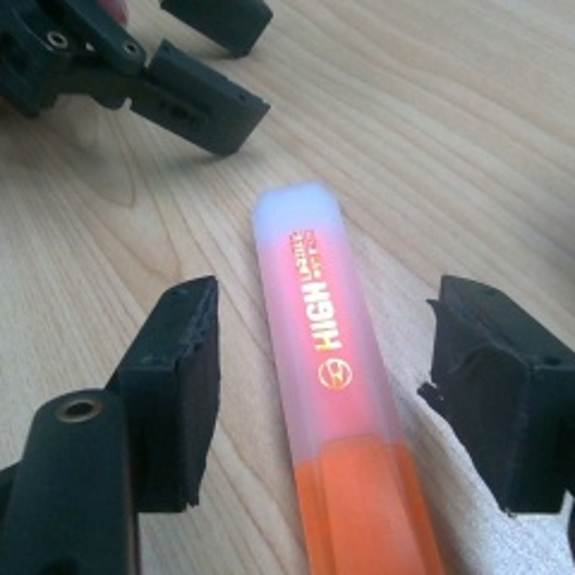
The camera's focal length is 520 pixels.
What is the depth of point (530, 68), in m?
0.197
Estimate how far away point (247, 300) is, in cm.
14.8
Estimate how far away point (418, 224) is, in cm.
15.7
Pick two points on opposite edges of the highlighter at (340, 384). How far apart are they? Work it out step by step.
Real span ≈ 2.3 cm
Endpoints: (284, 400), (384, 373)
Span in pixels = √((384 − 284)² + (400 − 373)²) = 104 px
